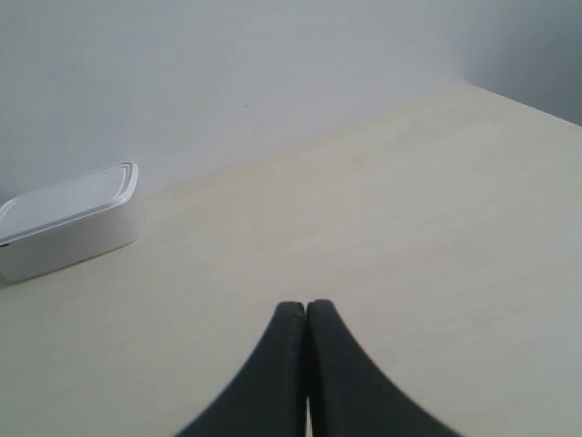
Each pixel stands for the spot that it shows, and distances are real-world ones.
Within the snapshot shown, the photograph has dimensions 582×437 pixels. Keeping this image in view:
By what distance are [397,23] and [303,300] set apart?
0.437 meters

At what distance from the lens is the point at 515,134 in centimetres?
58.4

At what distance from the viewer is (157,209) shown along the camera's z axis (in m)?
0.660

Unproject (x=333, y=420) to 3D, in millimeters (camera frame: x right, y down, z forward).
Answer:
(6, 29, 70)

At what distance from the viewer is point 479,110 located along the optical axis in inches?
26.34

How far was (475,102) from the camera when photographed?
2.277ft

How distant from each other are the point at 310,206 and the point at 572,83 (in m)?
0.547

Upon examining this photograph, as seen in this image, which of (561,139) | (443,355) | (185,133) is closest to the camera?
(443,355)

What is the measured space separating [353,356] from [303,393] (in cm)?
1.9

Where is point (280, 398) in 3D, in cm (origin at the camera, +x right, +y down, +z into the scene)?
(-0.2, 2.8, 7.7)

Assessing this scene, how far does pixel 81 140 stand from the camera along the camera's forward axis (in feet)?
2.102

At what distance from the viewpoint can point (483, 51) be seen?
28.62 inches

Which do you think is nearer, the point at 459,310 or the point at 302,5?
the point at 459,310

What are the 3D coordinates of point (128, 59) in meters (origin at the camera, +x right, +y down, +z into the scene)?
(-0.201, -0.197, 0.598)

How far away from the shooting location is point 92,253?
595 mm

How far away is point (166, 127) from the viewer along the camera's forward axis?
659 millimetres

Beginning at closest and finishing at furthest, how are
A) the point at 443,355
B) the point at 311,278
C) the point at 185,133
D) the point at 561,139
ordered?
the point at 443,355 → the point at 311,278 → the point at 561,139 → the point at 185,133

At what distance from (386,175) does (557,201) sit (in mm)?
189

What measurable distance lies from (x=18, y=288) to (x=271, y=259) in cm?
30.9

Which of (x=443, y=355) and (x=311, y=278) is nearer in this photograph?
(x=443, y=355)

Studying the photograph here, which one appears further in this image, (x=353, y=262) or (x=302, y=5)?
(x=302, y=5)

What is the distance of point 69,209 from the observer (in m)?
0.577

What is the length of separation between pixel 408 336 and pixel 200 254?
0.849 feet
